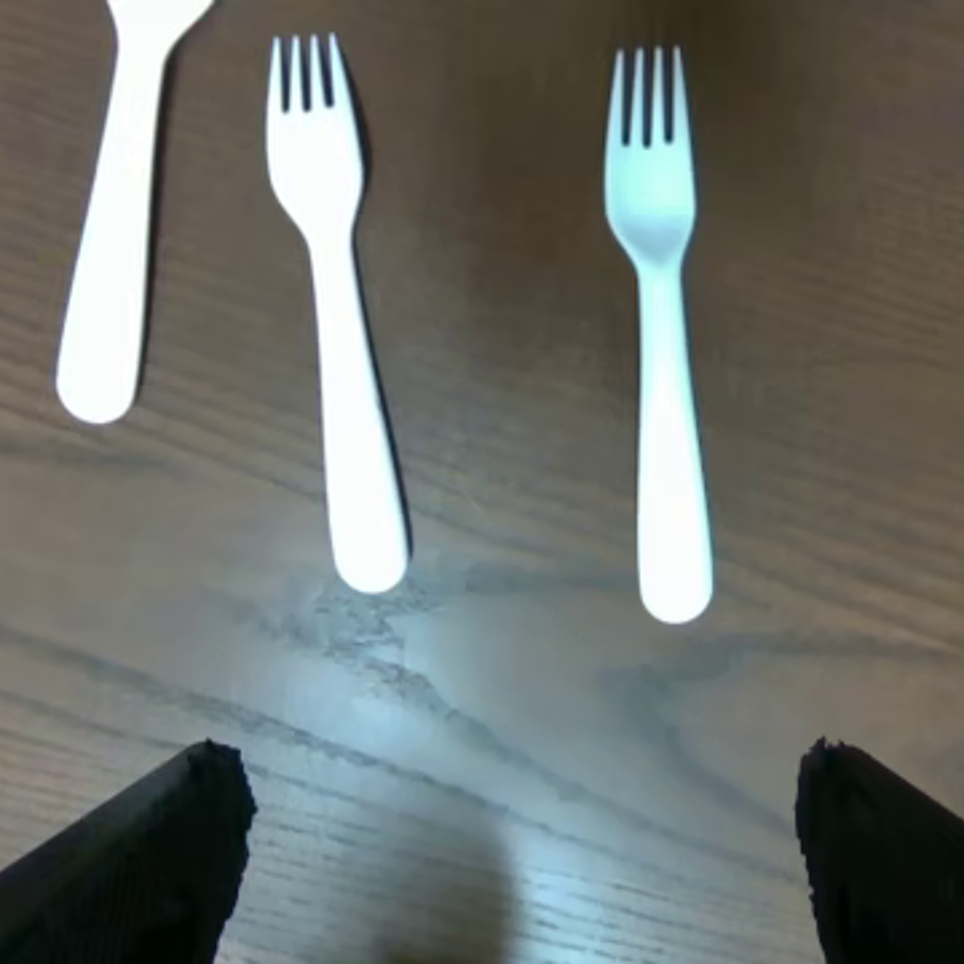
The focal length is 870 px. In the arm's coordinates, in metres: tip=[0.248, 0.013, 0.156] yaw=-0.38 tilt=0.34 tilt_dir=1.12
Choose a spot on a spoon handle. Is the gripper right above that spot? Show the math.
Spoon handle: pixel (121, 215)
Going straight down, the gripper lands at: (497, 533)
Offset right in the image ≈ -0.107 m
Offset up in the image ≈ 0.091 m
Image right, in the arm's axes = (cos(yaw), sin(yaw)) = (cos(-0.38), sin(-0.38)) = (0.929, -0.371)
Image up, in the arm's axes = (-sin(yaw), cos(yaw)) = (0.371, 0.929)
Move = offset right × image right + offset up × image up = -0.107 × (0.929, -0.371) + 0.091 × (0.371, 0.929) = (-0.066, 0.124) m
Goal = tip + move = (0.248, 0.013) + (-0.066, 0.124) = (0.182, 0.137) m
Distance to move = √((-0.066)² + 0.124²) = 0.140 m
Lined up (within 0.02 m)? 0.140 ≥ 0.02, so no
